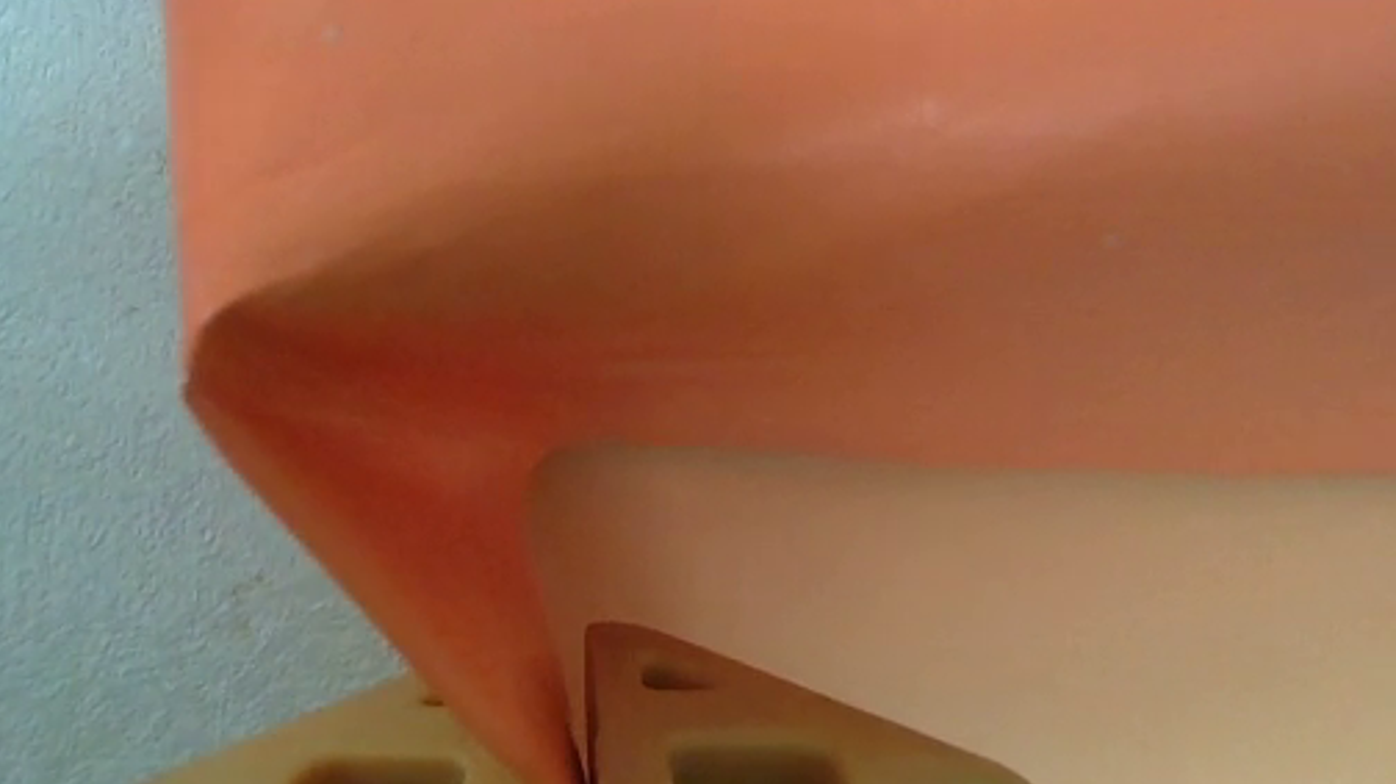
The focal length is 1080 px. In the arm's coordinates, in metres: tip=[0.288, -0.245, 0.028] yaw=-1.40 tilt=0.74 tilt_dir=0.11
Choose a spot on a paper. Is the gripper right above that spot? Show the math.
Paper: pixel (857, 42)
Where the gripper would land: (555, 669)
Error right in the picture ≈ 0.033 m
Error up in the picture ≈ 0.067 m
Picture right, in the arm's axes = (cos(yaw), sin(yaw)) = (cos(-1.40), sin(-1.40)) = (0.170, -0.985)
Picture up, in the arm's axes = (-sin(yaw), cos(yaw)) = (0.985, 0.170)
Move = error right × picture right + error up × picture up = 0.033 × (0.170, -0.985) + 0.067 × (0.985, 0.170) = (0.072, -0.021) m
New position = tip + move = (0.288, -0.245) + (0.072, -0.021) = (0.360, -0.266) m
Distance to move = √(0.072² + (-0.021)²) = 0.075 m
Lined up (within 0.02 m)? 0.075 ≥ 0.02, so no
